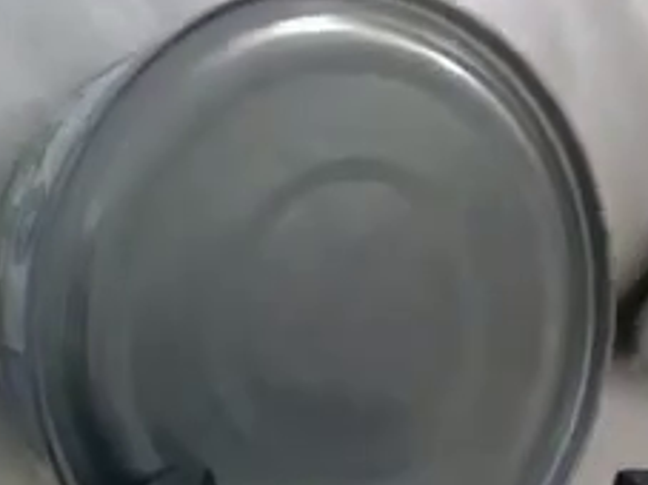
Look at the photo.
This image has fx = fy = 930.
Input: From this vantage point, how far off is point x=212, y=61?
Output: 10.4 centimeters
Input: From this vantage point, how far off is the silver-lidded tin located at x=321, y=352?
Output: 11.0 centimeters
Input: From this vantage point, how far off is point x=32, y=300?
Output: 10.0 centimeters
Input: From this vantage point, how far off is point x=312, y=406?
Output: 11.0 centimeters
